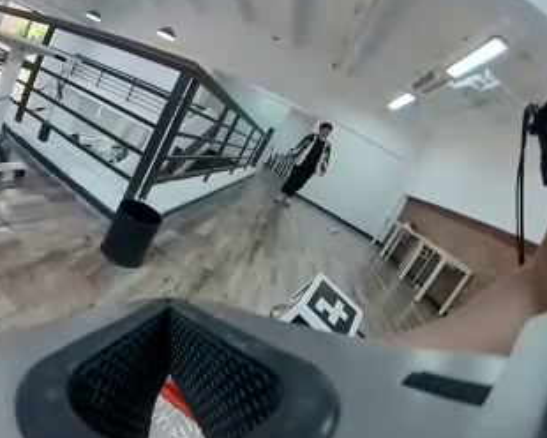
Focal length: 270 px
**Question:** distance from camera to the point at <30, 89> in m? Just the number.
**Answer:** 1.25

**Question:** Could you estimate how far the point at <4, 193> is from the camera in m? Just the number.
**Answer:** 0.83

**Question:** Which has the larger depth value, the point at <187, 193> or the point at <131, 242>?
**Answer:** point at <187, 193>

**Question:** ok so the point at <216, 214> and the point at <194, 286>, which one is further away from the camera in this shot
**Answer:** point at <216, 214>

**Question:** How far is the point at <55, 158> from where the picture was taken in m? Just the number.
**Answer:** 1.30

